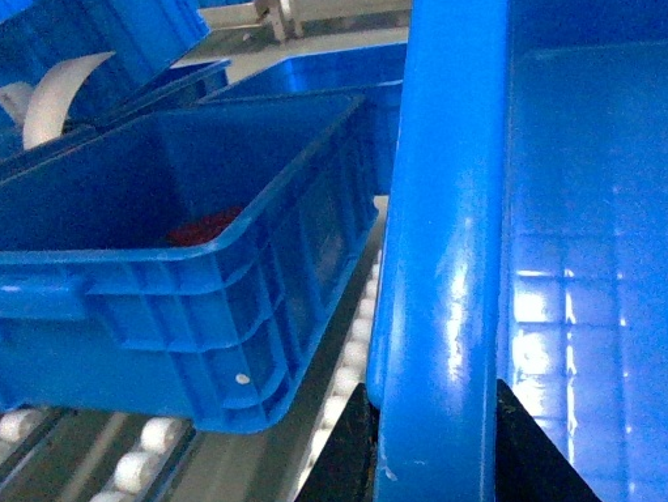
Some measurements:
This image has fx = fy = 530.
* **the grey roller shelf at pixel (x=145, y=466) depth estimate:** 41.7 cm.
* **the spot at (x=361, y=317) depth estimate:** 54.5 cm.
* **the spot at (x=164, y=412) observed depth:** 44.7 cm.
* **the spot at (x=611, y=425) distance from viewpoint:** 19.7 cm.
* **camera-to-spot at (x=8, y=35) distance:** 85.2 cm.
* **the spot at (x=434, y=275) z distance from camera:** 7.7 cm.
